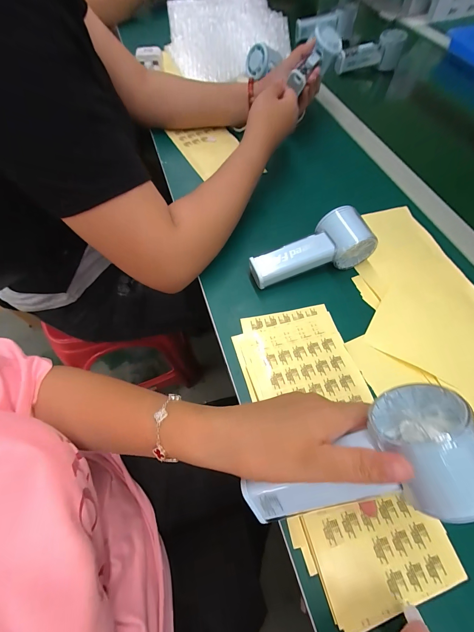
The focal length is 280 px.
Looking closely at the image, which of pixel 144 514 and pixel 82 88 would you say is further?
pixel 144 514

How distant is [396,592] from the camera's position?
0.696ft

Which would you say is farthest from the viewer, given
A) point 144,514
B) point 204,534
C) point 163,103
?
point 163,103

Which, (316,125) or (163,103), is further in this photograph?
(163,103)

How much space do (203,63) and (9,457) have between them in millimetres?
741

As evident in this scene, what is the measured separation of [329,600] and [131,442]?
0.195m

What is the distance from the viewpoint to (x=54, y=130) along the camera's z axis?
0.302m

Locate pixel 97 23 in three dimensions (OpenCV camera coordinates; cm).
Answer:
(-23.1, -48.4, 46.0)

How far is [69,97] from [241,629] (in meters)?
0.612

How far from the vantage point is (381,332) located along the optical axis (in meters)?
0.318

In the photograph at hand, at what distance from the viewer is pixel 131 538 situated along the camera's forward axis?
0.931 ft

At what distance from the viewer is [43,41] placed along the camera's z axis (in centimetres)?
22.5

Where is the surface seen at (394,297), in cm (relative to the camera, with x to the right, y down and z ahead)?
(19.0, -2.3, 33.5)

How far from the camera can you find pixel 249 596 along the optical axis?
35.7 centimetres

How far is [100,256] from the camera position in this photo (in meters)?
0.463

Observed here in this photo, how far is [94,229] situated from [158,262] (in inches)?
2.77

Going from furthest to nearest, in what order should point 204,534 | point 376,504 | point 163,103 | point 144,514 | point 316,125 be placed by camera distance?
point 163,103 > point 316,125 > point 204,534 > point 144,514 > point 376,504

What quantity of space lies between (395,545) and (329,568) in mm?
57

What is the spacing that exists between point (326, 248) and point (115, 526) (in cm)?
37.7

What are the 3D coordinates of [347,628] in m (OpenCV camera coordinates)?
(0.081, 0.229, 0.204)

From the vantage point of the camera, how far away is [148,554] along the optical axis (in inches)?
11.42

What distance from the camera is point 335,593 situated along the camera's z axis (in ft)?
0.703

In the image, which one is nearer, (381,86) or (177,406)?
(177,406)
